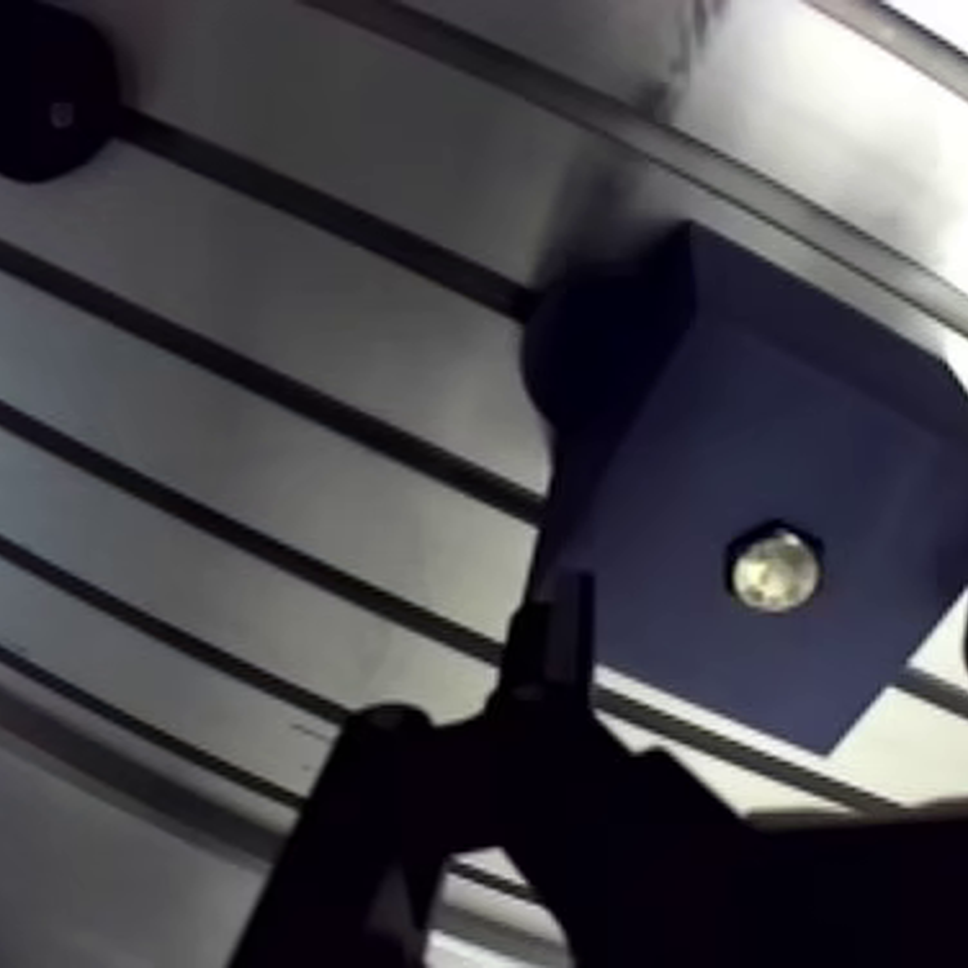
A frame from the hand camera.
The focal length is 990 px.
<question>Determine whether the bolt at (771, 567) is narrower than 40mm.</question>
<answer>yes</answer>
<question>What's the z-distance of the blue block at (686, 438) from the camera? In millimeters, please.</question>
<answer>172</answer>
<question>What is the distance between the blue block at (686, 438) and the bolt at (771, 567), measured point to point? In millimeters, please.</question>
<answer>30</answer>
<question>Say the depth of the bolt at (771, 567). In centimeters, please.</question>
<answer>18.2</answer>
